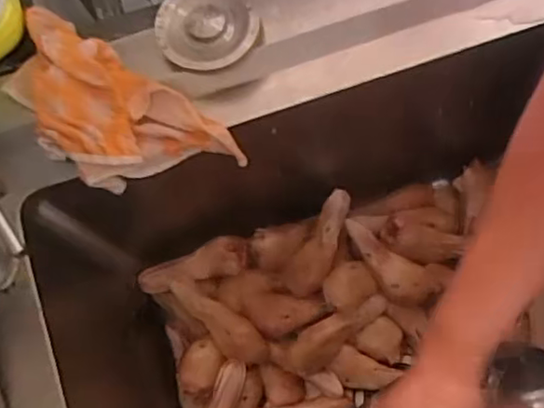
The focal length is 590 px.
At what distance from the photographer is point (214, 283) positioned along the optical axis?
2.372 feet

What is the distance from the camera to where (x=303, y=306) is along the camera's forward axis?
679mm

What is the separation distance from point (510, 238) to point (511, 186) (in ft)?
0.107

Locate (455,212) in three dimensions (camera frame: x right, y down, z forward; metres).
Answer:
(0.236, 0.012, 0.731)

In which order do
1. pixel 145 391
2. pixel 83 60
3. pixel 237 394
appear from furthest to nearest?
pixel 145 391 → pixel 237 394 → pixel 83 60

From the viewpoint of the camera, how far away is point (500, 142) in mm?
709

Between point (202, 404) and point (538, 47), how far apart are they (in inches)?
20.84

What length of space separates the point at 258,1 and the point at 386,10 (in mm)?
107

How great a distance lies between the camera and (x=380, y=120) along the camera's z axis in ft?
2.230

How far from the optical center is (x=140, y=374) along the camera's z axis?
0.715 m

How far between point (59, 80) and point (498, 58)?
16.05 inches

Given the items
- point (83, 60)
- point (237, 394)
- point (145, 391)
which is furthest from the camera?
point (145, 391)

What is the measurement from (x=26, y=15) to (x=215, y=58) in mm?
152

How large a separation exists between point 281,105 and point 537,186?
9.55 inches

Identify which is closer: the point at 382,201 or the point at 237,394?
the point at 237,394

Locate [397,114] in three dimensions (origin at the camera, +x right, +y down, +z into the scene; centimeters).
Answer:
(14.5, -9.8, 67.5)

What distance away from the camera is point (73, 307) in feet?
2.373

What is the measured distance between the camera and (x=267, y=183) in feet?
2.389

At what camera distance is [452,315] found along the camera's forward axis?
357 millimetres

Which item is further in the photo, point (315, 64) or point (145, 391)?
point (145, 391)

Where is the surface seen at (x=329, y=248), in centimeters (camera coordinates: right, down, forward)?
(6.7, 5.2, 65.7)

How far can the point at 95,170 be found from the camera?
0.508m

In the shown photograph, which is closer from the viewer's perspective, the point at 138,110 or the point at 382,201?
the point at 138,110
